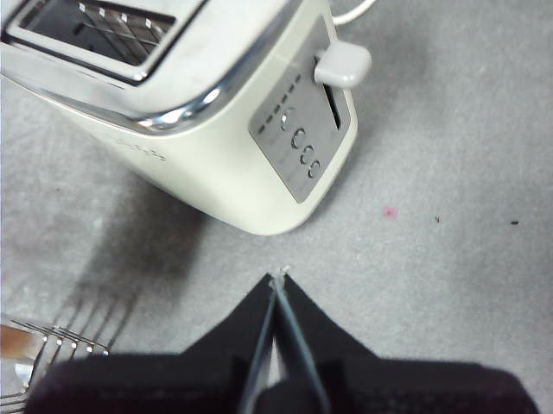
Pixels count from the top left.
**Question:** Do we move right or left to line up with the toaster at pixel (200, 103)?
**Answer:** left

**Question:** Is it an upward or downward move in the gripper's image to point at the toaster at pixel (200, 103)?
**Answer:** up

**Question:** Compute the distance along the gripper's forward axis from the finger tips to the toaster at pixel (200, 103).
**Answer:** roughly 8.0cm

